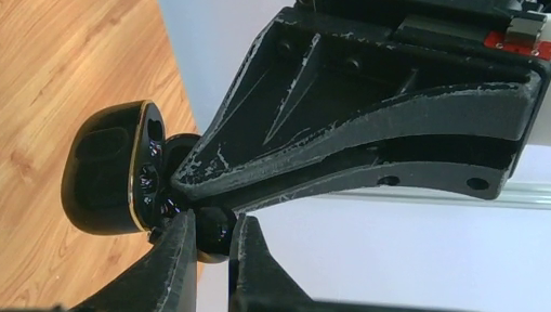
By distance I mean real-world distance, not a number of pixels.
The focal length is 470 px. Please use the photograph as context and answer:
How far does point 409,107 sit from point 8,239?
346 millimetres

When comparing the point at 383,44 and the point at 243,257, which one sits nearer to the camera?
the point at 243,257

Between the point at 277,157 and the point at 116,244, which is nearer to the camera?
the point at 277,157

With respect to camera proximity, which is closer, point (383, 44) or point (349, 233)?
point (383, 44)

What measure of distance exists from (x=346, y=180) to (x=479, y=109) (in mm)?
54

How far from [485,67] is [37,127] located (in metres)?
0.369

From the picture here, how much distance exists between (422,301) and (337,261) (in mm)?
141

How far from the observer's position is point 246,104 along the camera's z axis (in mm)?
185

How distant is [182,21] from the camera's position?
705 mm

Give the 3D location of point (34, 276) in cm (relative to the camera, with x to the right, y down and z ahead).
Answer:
(-21.7, 10.8, 39.3)

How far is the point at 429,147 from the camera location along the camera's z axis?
0.182 meters

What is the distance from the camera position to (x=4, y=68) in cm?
35.9

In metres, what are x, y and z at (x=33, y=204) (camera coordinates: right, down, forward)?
(-0.215, 0.043, 0.391)

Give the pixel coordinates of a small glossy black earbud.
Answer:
(212, 232)

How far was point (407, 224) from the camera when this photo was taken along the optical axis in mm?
803

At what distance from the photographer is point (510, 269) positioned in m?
0.752

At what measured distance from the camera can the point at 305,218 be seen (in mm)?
843

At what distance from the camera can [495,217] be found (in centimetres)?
77.4
